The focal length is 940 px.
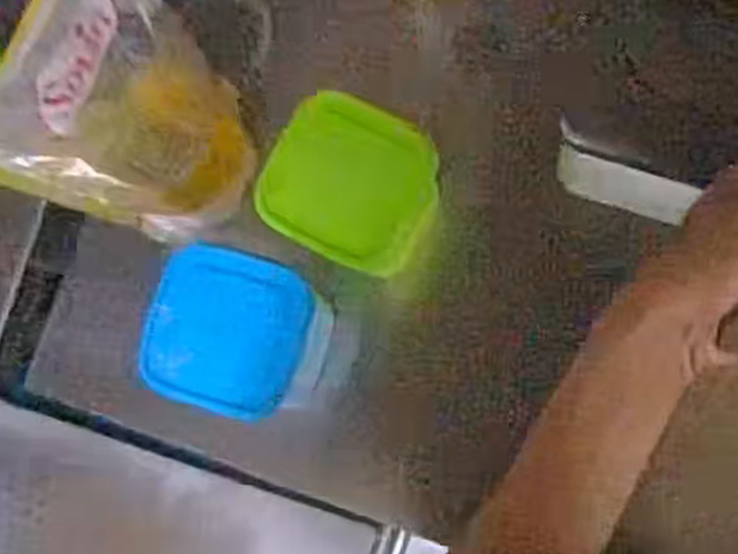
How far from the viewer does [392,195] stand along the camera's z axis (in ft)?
2.12

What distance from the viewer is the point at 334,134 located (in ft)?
2.04

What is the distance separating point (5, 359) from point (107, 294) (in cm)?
8.7

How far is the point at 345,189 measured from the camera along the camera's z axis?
0.63 meters

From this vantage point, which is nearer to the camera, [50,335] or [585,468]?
[585,468]

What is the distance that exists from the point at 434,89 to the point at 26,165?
1.090 ft

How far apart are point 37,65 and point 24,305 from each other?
0.30 m

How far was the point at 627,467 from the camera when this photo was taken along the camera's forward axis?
454 mm

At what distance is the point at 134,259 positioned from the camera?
29.76 inches

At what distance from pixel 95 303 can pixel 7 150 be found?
249 millimetres

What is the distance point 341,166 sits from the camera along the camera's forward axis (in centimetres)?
62.8

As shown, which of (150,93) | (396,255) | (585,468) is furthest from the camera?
(396,255)

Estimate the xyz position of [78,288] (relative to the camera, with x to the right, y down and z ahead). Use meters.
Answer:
(-0.219, 0.010, 0.748)

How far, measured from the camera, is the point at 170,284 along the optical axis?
2.007ft

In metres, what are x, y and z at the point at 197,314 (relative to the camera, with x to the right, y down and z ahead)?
(-0.108, 0.025, 0.619)

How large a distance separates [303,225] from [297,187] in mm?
25

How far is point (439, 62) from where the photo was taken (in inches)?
29.09

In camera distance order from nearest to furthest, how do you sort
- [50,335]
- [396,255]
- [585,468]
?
[585,468]
[396,255]
[50,335]

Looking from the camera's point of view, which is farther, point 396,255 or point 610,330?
point 396,255

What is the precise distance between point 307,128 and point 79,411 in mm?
304

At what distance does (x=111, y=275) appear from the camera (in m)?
0.75

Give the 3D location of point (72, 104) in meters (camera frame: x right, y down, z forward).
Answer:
(-0.153, -0.089, 0.515)
